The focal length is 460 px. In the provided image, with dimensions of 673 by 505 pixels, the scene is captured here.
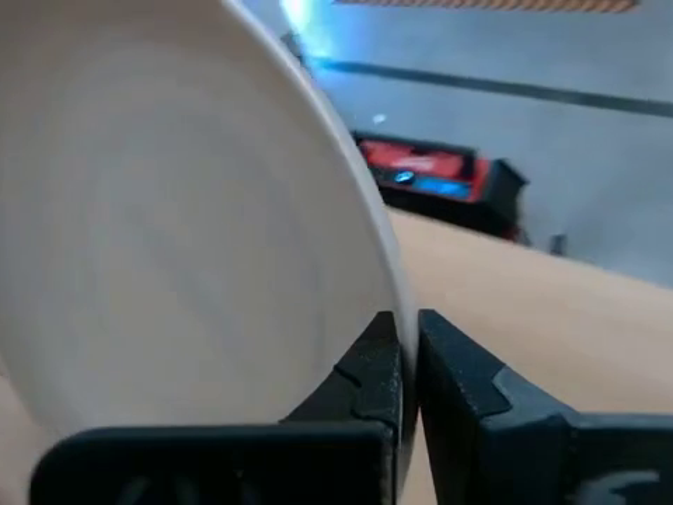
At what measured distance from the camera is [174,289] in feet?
0.523

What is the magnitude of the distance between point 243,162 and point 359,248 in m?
0.045

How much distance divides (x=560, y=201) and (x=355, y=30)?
1459 millimetres

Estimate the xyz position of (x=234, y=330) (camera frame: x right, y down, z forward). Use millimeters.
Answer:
(-33, 26, 152)

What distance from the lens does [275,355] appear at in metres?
0.145

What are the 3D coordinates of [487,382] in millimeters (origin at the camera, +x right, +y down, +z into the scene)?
(23, 20, 68)

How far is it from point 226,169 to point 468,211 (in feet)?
3.211

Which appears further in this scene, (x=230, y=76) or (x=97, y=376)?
(x=97, y=376)

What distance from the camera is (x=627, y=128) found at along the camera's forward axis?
1.497 meters

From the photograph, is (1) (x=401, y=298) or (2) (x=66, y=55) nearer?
(1) (x=401, y=298)

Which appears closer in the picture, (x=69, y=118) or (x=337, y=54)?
(x=69, y=118)

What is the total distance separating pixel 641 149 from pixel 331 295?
1690 millimetres

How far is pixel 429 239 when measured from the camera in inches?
10.90

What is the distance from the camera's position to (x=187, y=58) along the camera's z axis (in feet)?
0.412

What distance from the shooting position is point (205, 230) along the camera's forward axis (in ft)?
0.483

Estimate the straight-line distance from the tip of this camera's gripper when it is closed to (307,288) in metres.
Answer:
0.035

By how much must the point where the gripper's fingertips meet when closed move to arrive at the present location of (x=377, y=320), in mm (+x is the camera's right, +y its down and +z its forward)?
(-8, -4, -12)

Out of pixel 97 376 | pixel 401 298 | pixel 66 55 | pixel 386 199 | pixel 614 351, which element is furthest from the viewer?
pixel 386 199

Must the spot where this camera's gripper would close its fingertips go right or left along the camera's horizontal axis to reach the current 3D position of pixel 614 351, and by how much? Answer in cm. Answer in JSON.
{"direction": "right", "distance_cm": 11.8}

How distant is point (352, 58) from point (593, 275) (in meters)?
2.161

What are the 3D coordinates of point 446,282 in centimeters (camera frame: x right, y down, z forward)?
(6.3, 1.7, 25.7)

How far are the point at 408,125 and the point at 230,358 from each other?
1767 mm

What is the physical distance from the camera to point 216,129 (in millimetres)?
133

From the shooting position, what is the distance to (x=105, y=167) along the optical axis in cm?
15.7

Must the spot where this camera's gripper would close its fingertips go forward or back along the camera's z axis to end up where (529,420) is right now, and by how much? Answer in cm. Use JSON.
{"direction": "back", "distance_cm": 5.1}

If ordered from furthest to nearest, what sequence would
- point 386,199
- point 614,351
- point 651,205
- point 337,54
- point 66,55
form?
1. point 337,54
2. point 651,205
3. point 386,199
4. point 614,351
5. point 66,55

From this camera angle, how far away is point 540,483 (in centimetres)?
4.3
